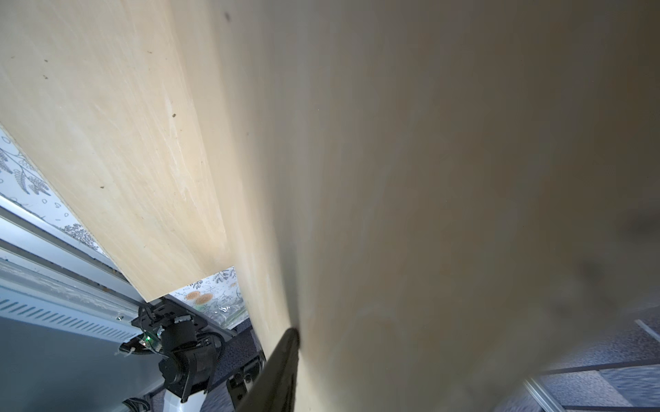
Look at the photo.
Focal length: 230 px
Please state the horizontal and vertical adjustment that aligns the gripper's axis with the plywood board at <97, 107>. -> 22.4 centimeters to the left, 6.6 centimeters up.
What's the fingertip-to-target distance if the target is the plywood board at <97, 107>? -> Roughly 29.1 centimeters.
